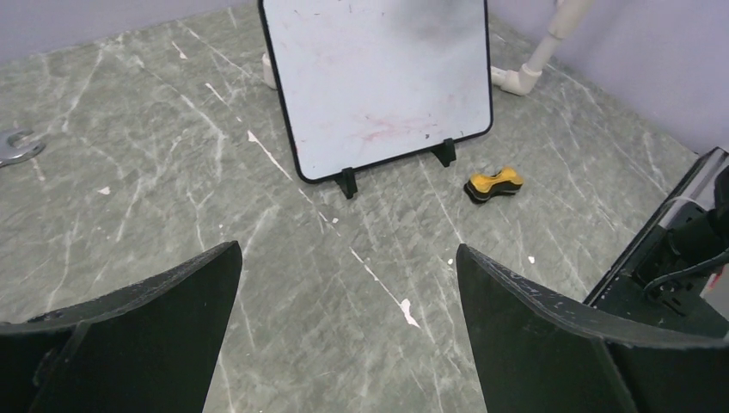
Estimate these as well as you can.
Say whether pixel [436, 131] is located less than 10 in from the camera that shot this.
No
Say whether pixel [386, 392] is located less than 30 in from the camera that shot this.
Yes
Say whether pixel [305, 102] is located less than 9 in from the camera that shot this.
No
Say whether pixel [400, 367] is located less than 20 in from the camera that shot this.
Yes
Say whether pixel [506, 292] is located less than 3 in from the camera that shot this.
No
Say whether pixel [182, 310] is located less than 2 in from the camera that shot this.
No
